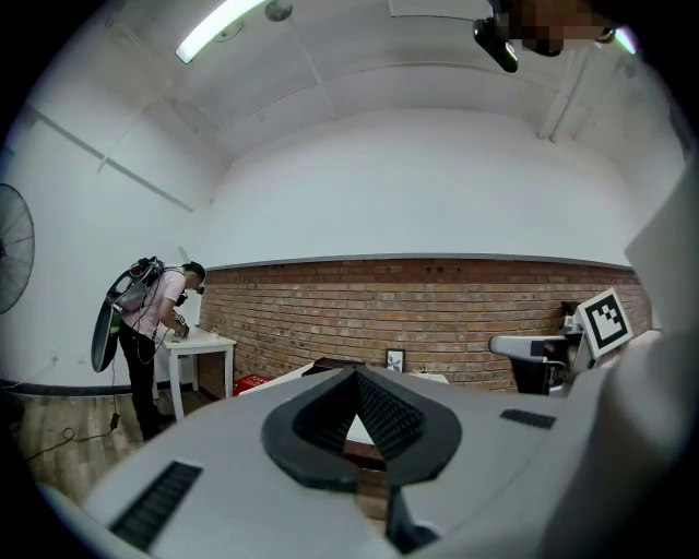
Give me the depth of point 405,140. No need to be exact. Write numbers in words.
one hundred six centimetres
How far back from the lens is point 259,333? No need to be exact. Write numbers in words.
one hundred nineteen centimetres
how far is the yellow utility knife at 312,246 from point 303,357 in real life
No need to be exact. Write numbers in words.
can't see any yellow utility knife
